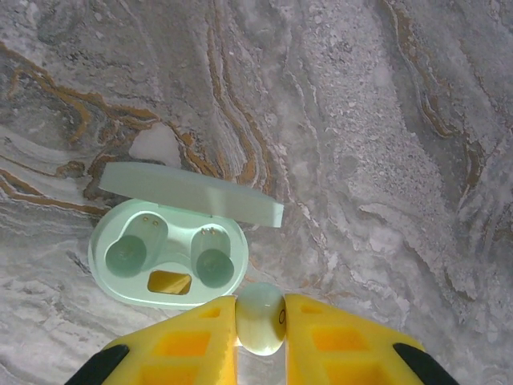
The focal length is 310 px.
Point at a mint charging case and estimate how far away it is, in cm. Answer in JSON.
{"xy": [168, 249], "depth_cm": 11.8}
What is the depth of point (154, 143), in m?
0.130
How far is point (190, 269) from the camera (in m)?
0.119
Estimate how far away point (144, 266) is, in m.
0.114
